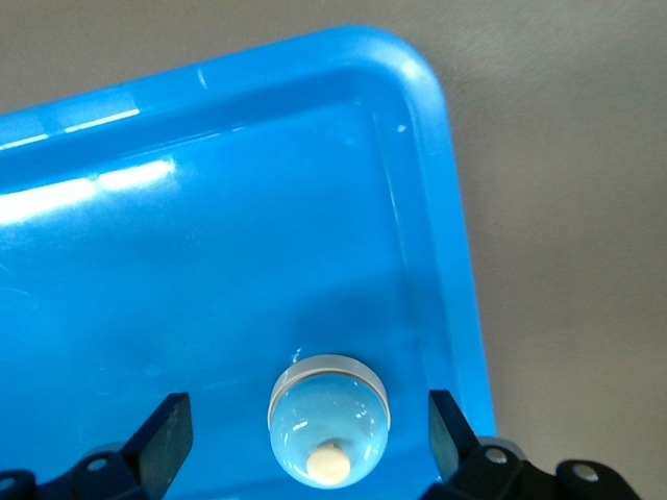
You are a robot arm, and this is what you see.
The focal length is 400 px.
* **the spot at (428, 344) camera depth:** 20 centimeters
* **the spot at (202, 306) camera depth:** 20 centimeters
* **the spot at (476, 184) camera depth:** 19 centimeters
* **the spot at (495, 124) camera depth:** 18 centimeters
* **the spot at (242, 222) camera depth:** 19 centimeters
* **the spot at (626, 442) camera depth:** 23 centimeters
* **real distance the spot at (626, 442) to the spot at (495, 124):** 20 centimeters
